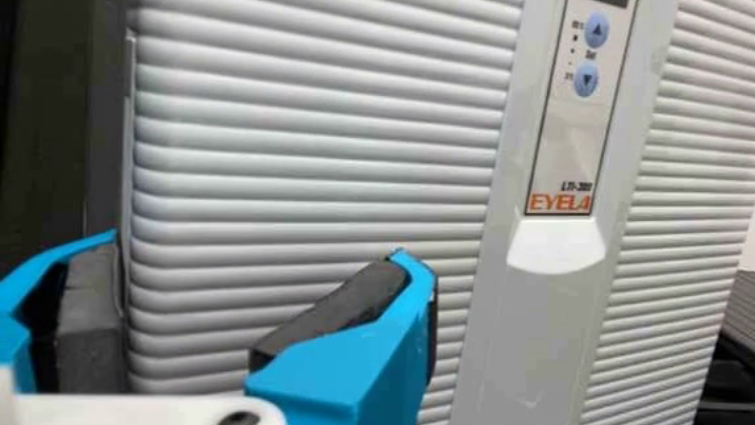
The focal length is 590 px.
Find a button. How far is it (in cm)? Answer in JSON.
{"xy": [597, 28], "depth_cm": 22.2}
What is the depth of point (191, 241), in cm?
16.3
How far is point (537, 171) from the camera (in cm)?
22.4
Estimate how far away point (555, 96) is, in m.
0.219
